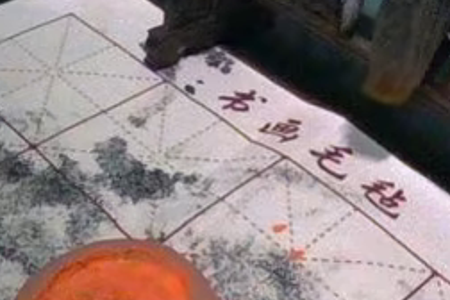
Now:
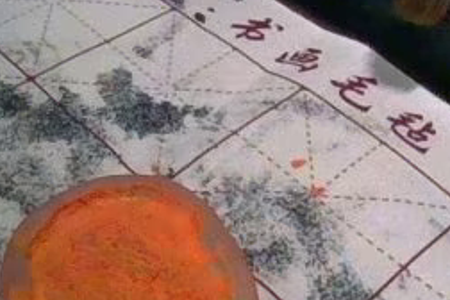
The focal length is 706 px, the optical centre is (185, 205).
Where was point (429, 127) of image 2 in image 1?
[400, 194]
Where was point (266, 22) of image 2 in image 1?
[251, 94]
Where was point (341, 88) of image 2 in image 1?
[320, 157]
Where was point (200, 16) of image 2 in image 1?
[190, 88]
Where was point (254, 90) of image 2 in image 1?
[239, 158]
